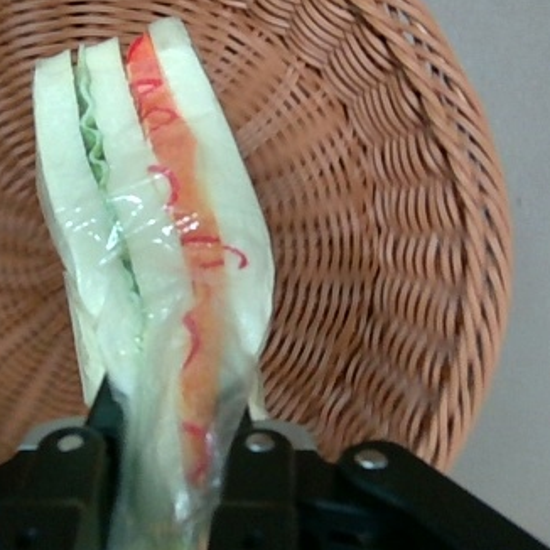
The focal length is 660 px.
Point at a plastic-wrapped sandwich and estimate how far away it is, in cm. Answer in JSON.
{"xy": [147, 255], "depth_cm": 14.2}
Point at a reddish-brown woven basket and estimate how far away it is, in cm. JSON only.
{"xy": [395, 156], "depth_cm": 24.4}
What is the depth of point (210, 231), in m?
0.143
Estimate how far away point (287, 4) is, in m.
0.237
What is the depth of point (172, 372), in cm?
13.0
